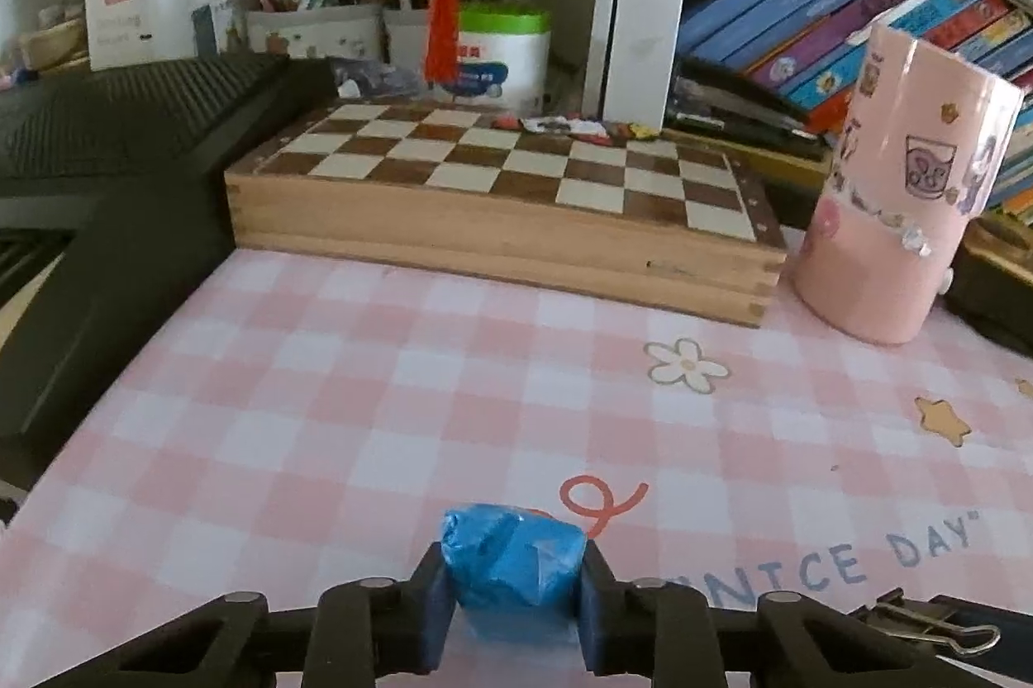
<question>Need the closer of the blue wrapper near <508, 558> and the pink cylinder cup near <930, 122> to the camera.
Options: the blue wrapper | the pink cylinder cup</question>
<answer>the blue wrapper</answer>
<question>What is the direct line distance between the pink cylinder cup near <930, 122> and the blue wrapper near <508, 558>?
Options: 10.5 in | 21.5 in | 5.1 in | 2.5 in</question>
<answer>10.5 in</answer>
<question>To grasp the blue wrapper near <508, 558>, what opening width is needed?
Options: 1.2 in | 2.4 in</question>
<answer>1.2 in</answer>
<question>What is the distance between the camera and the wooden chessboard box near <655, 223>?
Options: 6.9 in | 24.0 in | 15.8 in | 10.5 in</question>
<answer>10.5 in</answer>
